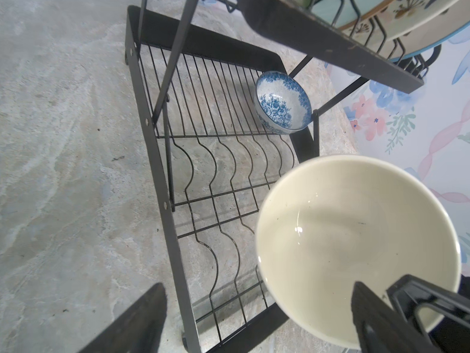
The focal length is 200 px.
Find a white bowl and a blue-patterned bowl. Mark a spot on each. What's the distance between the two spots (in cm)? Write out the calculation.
White bowl: at (352, 221), depth ≈ 14.0 cm
Blue-patterned bowl: at (280, 101), depth ≈ 41.0 cm
Offset across the image ≈ 17.3 cm
Depth offset = 41.0 − 14.0 = 27.0 cm
Total distance = √(offset across the image² + depth offset²) = √(17.3² + 27.0²) = 32.1 cm
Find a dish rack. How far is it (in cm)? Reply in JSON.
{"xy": [194, 70], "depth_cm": 37.3}
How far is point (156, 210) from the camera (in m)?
0.262
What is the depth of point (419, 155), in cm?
59.2
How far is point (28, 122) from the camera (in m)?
0.221
